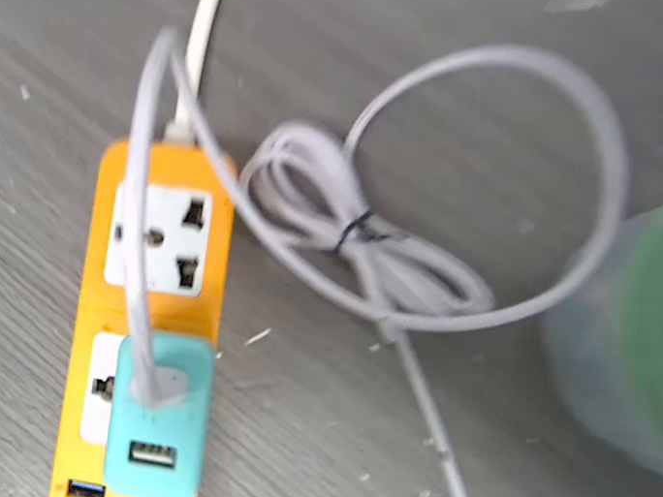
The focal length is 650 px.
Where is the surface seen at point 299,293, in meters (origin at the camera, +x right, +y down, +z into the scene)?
(-0.015, 0.016, 0.254)

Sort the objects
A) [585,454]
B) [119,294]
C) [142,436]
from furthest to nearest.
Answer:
[585,454], [119,294], [142,436]

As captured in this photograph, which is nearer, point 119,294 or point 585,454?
point 119,294

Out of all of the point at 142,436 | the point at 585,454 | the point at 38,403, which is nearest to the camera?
the point at 142,436

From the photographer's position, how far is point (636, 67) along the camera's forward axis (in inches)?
11.21

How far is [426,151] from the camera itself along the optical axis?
0.268m

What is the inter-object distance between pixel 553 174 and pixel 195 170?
0.138 m

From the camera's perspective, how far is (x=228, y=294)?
249mm

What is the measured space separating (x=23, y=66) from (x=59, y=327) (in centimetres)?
10.3

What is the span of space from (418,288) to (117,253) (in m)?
0.111

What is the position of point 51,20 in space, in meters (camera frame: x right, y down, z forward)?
(-0.117, -0.089, 0.251)

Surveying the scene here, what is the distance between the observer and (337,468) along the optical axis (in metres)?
0.248

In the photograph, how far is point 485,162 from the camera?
0.271m

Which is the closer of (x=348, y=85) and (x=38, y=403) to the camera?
(x=38, y=403)

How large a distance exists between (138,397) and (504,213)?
15.7cm

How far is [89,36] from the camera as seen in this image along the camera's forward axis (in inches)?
9.94

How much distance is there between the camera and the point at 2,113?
24.3 centimetres

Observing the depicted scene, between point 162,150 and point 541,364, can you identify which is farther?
point 541,364

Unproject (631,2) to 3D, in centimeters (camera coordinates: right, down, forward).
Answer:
(11.0, -9.0, 28.8)

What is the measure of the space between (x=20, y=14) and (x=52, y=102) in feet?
0.130

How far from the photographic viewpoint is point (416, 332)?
0.850 ft

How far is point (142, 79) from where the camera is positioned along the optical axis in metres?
0.240

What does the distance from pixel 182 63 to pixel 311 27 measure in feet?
0.178
